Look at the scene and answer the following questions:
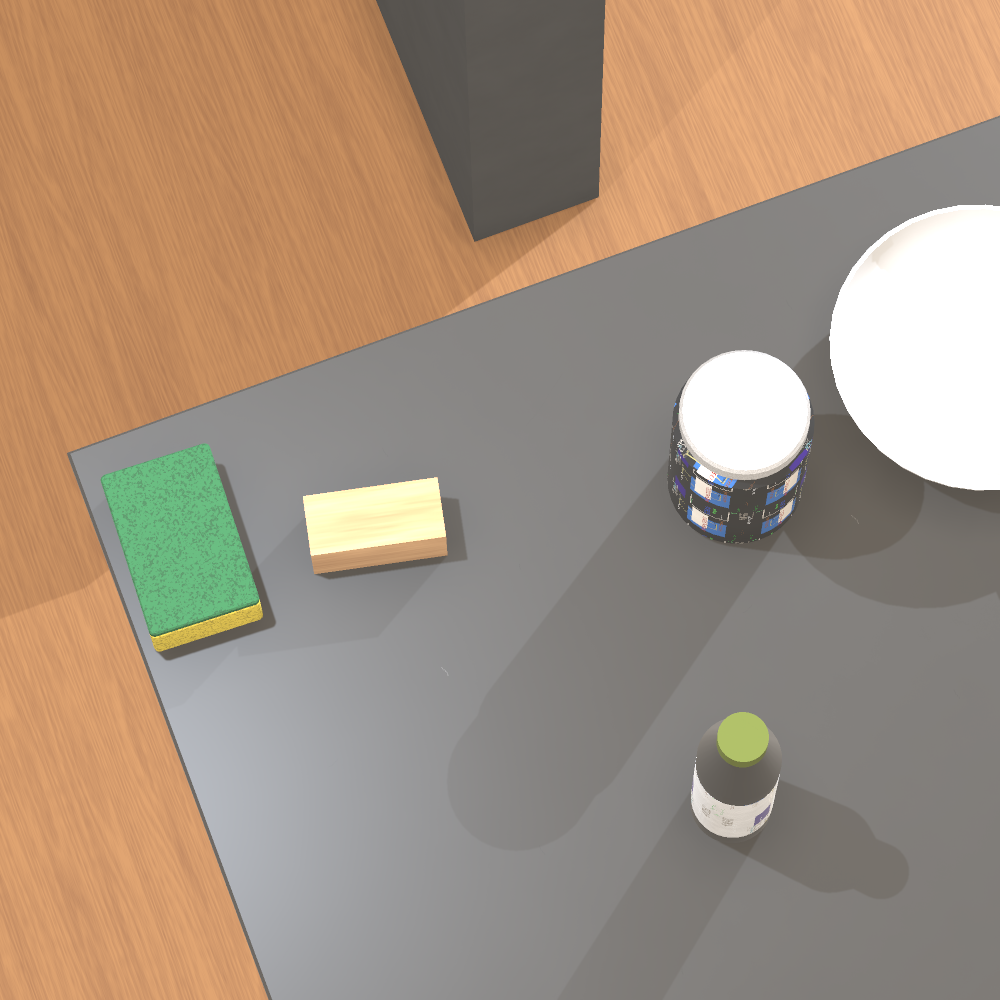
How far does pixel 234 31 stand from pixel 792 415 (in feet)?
4.134

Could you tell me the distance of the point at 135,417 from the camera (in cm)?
355.3

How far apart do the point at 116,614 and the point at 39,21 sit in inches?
21.47

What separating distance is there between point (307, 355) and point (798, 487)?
1043 mm

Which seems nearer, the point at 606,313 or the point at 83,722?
the point at 606,313

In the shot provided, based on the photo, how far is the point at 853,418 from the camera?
2617 mm

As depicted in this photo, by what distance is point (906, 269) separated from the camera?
105.40 inches

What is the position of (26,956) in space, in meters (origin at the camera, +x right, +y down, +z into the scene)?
(-0.385, 0.371, 3.413)

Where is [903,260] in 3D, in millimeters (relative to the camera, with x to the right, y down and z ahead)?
(257, -153, 2674)

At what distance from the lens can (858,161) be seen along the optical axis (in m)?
3.618

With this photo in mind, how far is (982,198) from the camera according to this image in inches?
106.78

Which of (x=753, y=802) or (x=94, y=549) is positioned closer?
(x=753, y=802)

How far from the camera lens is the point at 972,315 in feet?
8.804

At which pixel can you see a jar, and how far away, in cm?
[740, 446], 251.8 cm

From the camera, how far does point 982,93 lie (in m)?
3.636

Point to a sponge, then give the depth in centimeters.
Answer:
(182, 547), 260.3 centimeters

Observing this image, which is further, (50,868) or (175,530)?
(50,868)

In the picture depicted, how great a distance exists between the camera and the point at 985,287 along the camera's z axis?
105.77 inches

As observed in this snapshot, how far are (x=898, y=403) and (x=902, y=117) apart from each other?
1.008 meters
